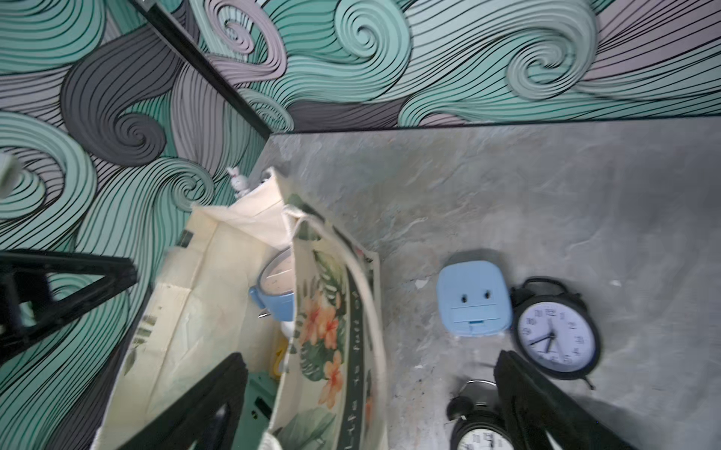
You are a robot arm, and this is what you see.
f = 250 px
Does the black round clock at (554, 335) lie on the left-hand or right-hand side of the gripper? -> Right, judging by the image.
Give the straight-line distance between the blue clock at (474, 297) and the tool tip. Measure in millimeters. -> 288 millimeters in a straight line.
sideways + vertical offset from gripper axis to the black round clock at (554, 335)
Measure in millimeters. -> Move 228 millimeters to the right and 167 millimeters down.
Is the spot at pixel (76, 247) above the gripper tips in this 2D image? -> Yes.
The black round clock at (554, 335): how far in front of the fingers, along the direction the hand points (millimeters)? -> 160 millimeters.
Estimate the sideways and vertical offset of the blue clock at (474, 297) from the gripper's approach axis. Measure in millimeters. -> To line the gripper up with the blue clock at (474, 297) in its own frame, it should move 142 millimeters to the right and 148 millimeters down.
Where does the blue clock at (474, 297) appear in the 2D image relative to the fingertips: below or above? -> The blue clock at (474, 297) appears above the fingertips in the 2D image.
